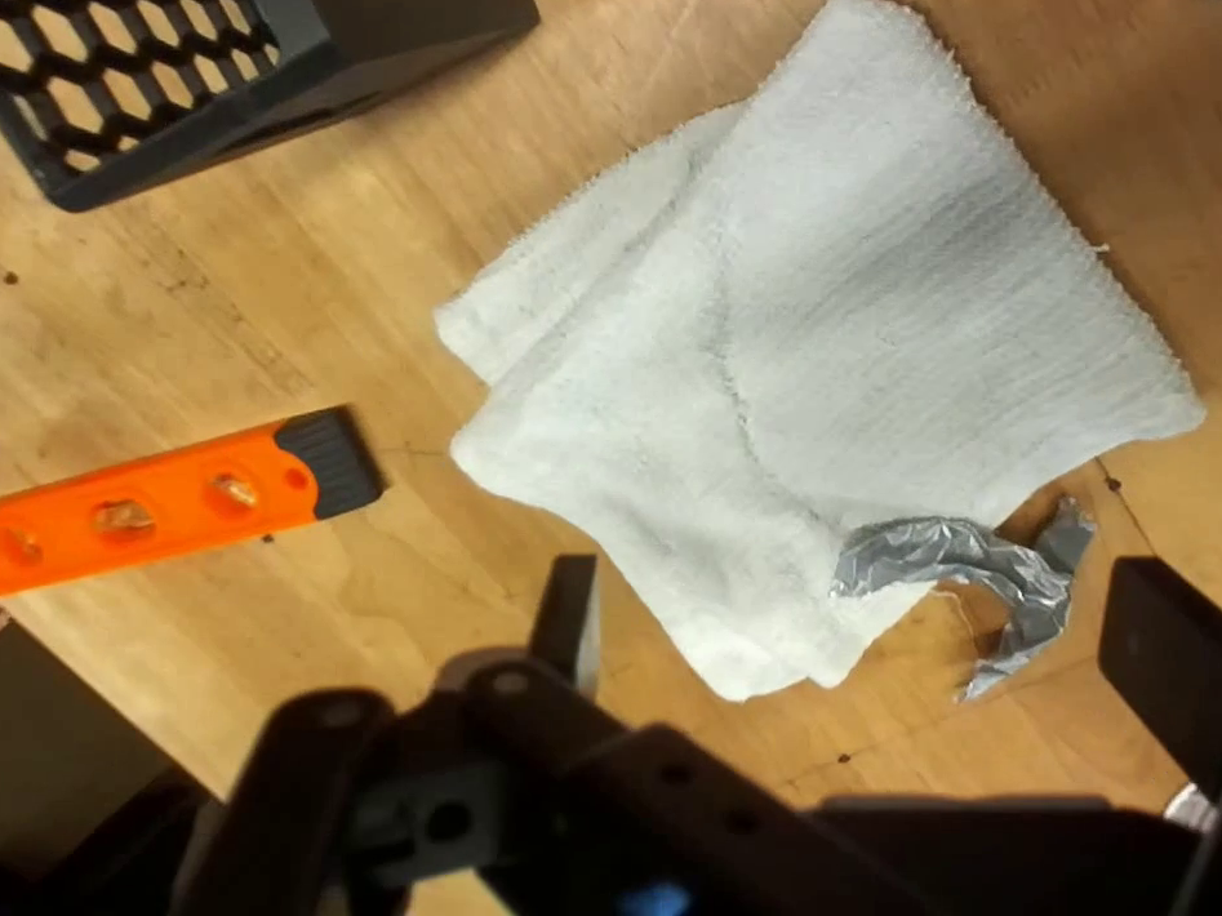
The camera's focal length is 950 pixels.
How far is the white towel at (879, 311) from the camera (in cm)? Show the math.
Actual size ≈ 19.5 cm
Endpoints: (588, 532), (1043, 189)
Apparent size = √((1043 - 588)² + (532 - 189)²) = 570 px
Distance from the camera = focal length · actual size / apparent size = 950 · 19.5 / 570 = 32.5 cm
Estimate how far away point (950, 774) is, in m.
0.408
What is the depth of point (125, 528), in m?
0.408
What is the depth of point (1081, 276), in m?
0.290
